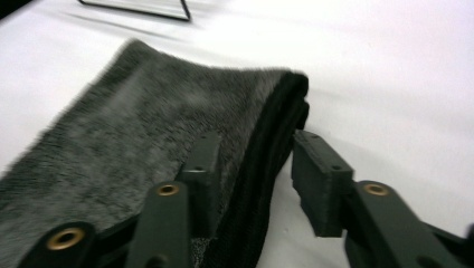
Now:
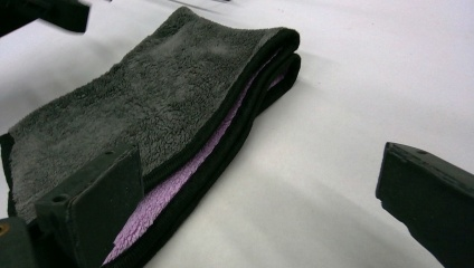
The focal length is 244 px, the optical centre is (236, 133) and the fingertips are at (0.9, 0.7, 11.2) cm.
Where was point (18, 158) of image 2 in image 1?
out of view
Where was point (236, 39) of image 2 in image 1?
[216, 82]
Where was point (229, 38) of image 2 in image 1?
[206, 81]
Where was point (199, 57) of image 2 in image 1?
[173, 114]
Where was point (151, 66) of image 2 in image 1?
[105, 135]
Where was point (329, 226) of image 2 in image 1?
out of view
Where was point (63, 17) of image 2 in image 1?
out of view
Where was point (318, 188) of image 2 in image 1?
out of view
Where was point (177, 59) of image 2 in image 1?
[141, 121]
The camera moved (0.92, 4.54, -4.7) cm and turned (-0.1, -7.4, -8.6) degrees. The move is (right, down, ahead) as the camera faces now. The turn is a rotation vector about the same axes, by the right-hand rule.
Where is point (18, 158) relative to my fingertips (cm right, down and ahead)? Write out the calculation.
In image 1: out of view, so can't triangulate
Estimated depth ≈ 17.8 cm
Right of the camera ≈ -16.1 cm
Down from the camera ≈ 1.8 cm
Offset = (right, down, depth) - fingertips = (-16.1, 1.8, 17.8) - (0.9, 0.7, 11.2) = (-17.0, 1.1, 6.6) cm
Between the fingers? no
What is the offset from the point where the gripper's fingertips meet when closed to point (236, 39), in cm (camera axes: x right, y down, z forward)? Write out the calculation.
In image 1: (216, 82)
Lens distortion: small
Without the rotation = (216, 82) rotated by (0.1, 7.4, 8.6) degrees = (255, 82)
Parallax in y = 82 - 39 = 43 px
Pixels from centre = 82 - 133 = -51 px
Depth = (focal length · move down - pixels from centre · move ahead) / parallax = (244 · 4.54 - (-51) · (-4.7)) / 43 = (1107.76 - 239.7) / 43 = 868.06 / 43 = 20.2 cm
Right of the camera = (x - centre x) · depth / focal length = (236 - 236) · 20.2 / 244 = 0.0 cm
Down from the camera = (y - centre y) · depth / focal length = (39 - 133) · 20.2 / 244 = -7.8 cm
Offset = (right, down, depth) - fingertips = (0.0, -7.8, 20.2) - (0.9, 0.7, 11.2) = (-0.9, -8.5, 9.0) cm
Between the fingers? no
